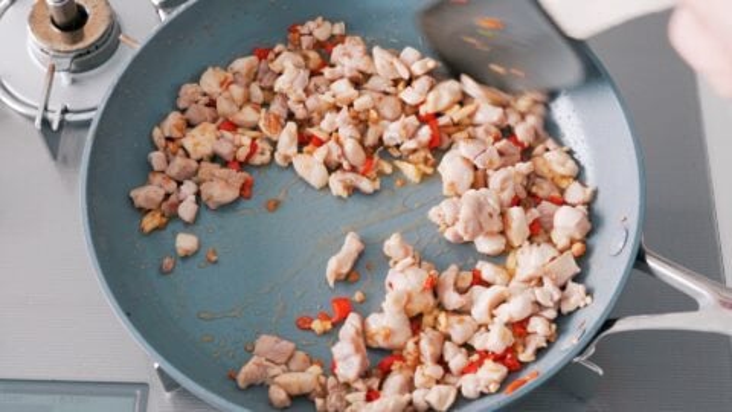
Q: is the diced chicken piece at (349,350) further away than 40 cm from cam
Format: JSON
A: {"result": true}
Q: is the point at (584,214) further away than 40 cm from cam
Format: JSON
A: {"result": true}
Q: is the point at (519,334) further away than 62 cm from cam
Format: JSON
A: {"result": true}
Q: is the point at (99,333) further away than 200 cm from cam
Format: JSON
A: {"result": false}
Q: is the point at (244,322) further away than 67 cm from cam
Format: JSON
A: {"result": true}
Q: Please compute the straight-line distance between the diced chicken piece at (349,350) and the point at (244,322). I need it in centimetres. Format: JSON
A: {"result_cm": 6.3}
